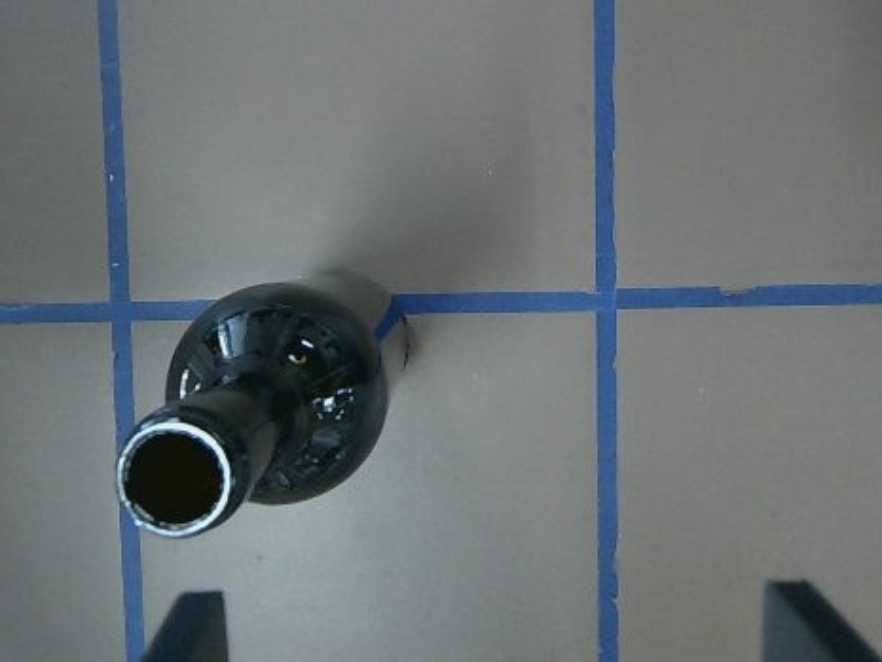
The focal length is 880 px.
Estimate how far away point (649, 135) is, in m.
0.419
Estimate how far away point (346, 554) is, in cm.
44.2
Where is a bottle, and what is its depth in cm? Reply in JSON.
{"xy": [277, 376], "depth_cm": 25.8}
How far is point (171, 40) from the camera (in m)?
0.430
